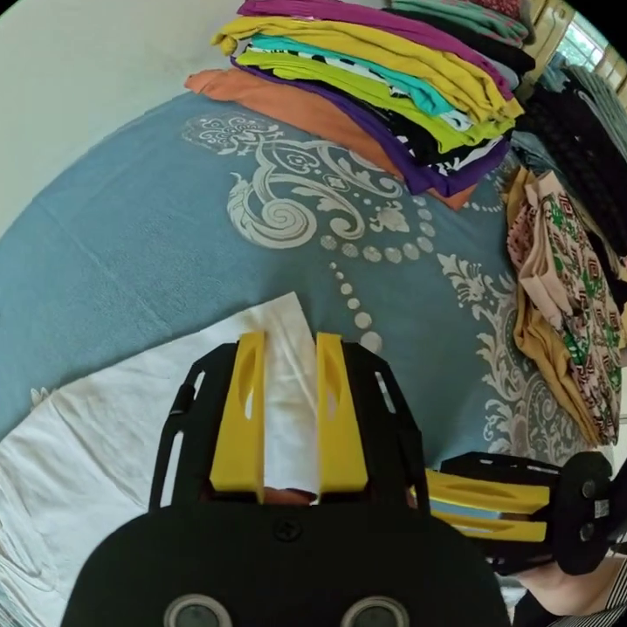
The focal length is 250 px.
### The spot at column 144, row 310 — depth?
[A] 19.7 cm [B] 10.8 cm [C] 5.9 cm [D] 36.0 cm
A

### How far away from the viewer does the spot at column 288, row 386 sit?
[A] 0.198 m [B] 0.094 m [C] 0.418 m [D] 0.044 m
A

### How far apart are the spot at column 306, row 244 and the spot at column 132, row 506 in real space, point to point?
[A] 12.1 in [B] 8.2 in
A

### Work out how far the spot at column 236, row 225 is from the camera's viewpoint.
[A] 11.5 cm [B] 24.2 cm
B

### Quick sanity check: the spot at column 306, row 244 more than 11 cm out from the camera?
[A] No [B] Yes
B

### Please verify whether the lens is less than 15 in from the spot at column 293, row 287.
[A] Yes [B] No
A

